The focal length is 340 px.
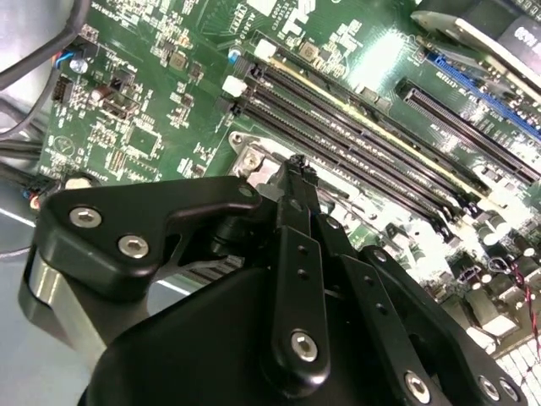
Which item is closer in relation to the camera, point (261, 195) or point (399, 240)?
point (261, 195)

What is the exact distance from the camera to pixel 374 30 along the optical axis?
0.152 meters

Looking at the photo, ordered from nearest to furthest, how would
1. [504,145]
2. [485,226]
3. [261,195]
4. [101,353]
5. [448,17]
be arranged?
1. [101,353]
2. [448,17]
3. [261,195]
4. [504,145]
5. [485,226]

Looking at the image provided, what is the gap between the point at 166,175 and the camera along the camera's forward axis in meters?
0.200

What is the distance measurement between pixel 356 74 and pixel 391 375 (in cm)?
13.8

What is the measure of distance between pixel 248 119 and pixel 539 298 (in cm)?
21.1

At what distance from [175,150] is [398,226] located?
0.142m

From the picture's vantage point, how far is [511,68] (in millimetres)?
96

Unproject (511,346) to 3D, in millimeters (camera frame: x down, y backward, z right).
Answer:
(91, -208, 153)

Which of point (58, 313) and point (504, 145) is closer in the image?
point (58, 313)

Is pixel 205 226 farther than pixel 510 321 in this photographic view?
No

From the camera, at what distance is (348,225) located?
20.3 cm

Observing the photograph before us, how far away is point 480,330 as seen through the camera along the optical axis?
0.698 feet

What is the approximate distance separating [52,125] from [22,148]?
4.1 cm

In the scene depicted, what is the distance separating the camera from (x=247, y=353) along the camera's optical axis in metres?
0.065

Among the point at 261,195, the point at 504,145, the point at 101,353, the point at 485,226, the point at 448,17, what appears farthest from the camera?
the point at 485,226

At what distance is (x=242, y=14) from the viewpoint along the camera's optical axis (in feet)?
0.501

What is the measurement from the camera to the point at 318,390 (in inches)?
2.52

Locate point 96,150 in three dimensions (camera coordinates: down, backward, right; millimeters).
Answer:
(-30, -194, -101)

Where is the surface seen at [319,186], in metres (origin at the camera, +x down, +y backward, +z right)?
(-0.009, -0.195, 0.029)

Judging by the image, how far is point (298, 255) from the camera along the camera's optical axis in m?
0.090

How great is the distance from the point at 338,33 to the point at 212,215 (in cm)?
11.0

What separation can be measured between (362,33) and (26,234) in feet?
0.750
